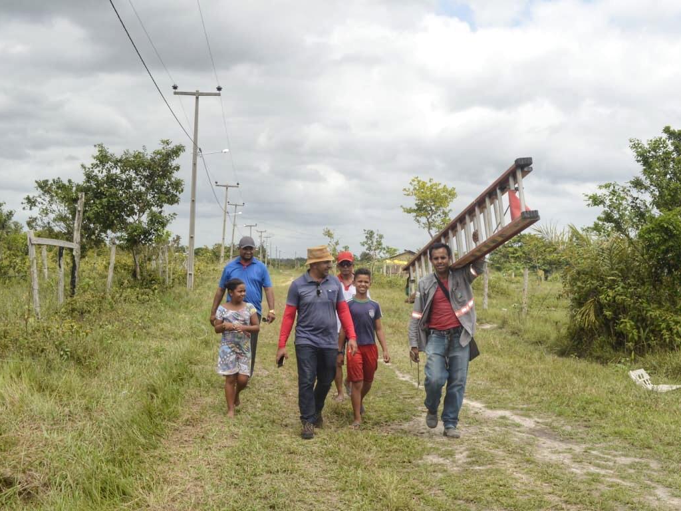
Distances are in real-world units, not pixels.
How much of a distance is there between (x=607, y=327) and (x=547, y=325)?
3958 mm

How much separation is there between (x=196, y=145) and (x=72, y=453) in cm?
2060

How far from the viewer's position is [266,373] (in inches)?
347

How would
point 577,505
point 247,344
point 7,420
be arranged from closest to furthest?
point 577,505 < point 7,420 < point 247,344

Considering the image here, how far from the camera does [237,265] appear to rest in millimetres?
7214

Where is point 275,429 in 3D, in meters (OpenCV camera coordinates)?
(-0.63, 1.69, 5.85)

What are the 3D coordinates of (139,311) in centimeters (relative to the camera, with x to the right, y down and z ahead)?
(-419, 116, 1258)

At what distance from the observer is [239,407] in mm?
6587

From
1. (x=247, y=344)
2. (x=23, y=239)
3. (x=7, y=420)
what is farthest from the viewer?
(x=23, y=239)

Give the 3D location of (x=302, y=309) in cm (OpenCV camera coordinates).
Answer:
(-37, 52, 586)

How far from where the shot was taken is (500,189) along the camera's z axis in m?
5.25

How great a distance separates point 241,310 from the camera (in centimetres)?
636

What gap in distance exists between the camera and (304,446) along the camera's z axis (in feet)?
17.5

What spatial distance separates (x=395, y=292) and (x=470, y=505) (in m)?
25.3

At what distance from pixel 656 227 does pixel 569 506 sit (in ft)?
24.2

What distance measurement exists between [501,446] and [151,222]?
568 inches

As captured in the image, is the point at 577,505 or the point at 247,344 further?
the point at 247,344

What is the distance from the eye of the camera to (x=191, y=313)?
1501cm

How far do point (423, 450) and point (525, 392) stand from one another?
9.77 feet

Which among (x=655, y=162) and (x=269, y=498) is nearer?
(x=269, y=498)

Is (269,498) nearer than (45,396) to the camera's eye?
Yes

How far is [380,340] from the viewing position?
6.55 meters

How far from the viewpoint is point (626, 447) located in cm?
533
